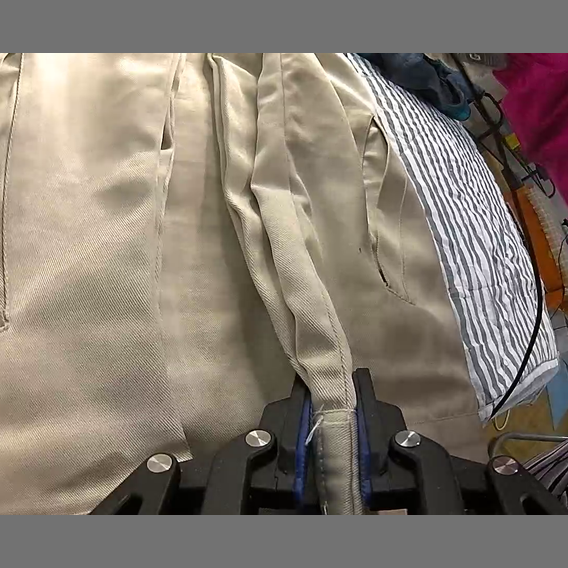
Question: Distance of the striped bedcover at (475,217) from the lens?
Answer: Somewhere near 37.9 cm.

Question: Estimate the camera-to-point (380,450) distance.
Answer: It's 7.4 cm away.

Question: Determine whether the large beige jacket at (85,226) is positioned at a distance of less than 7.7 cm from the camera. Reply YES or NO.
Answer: NO

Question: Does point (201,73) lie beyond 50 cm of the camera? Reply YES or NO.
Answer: NO

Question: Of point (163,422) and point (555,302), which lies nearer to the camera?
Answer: Point (163,422) is closest.

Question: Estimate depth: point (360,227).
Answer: That's 18.3 cm.

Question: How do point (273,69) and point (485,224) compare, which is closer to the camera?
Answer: point (273,69)

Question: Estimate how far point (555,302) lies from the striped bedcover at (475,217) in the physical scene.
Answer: Straight line: 160.6 cm.

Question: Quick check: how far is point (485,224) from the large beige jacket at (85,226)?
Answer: Roughly 46.9 cm.

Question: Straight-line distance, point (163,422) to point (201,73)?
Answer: Just about 21.9 cm.

